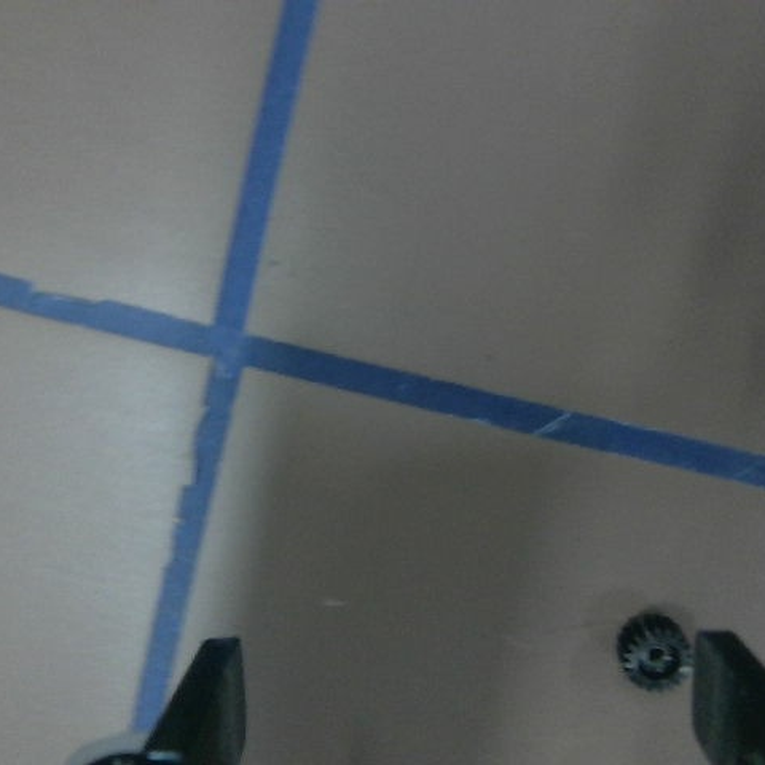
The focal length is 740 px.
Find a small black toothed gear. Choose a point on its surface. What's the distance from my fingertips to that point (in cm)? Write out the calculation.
Where the fingertips would meet: at (463, 650), depth ≈ 16.0 cm
Small black toothed gear: at (654, 652), depth ≈ 23.8 cm
Forward = object depth - fingertip depth = 23.8 - 16.0 = 7.8 cm
Right of the fingertips ≈ 6.7 cm
Down from the fingertips ≈ 2.8 cm
Distance = √(forward² + right² + down²) = √(7.8² + 6.7² + 2.8²) = 10.7 cm
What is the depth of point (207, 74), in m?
0.21
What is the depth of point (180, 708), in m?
0.12
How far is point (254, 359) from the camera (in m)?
0.23
